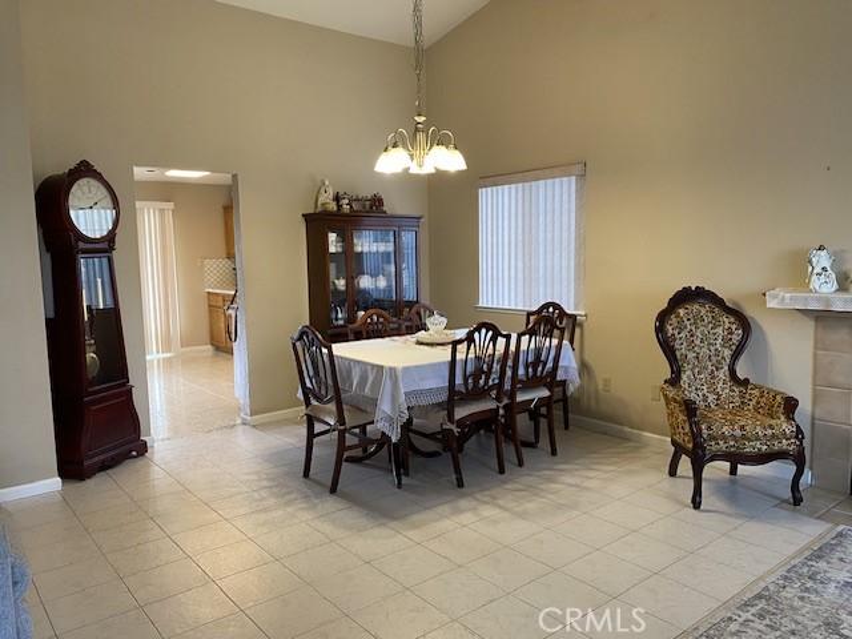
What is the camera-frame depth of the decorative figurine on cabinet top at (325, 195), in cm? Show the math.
Edges: (325, 179), (325, 211)
Physical size across the line of sight ≈ 28.0 cm
Apparent size = 211 − 179 = 32 px
Focal length ≈ 650 px
Distance from the camera = focal length × physical size ÷ apparent size = 650 × 28.0 ÷ 32 = 568.8 cm
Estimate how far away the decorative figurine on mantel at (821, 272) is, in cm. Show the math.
Edges: (818, 245), (826, 293)
Physical size across the line of sight ≈ 27.1 cm
Apparent size = √((826 − 818)² + (293 − 245)²) = 49 px
Distance from the camera = focal length × physical size ÷ apparent size = 650 × 27.1 ÷ 49 = 359.5 cm
